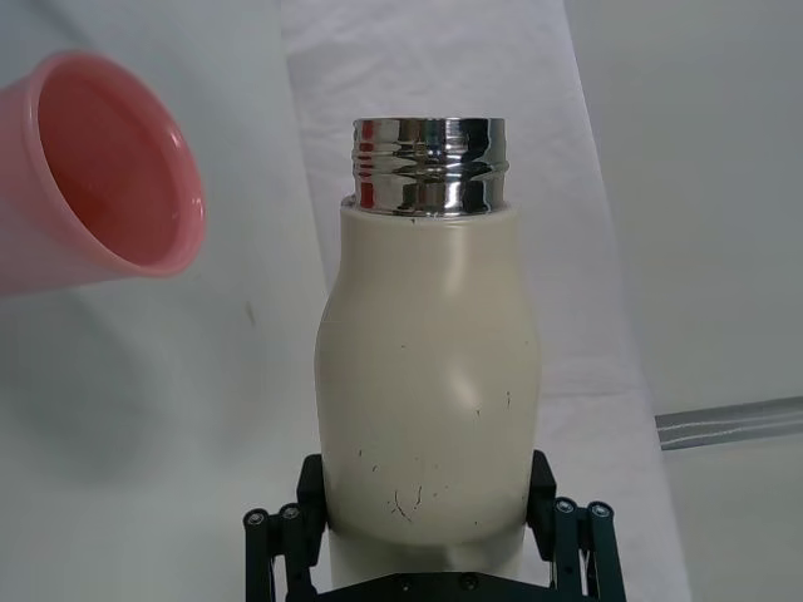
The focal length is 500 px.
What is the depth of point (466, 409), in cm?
12.9
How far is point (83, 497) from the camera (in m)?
0.203
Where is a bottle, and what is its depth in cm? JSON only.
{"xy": [428, 364], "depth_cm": 12.6}
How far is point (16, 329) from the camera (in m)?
0.191
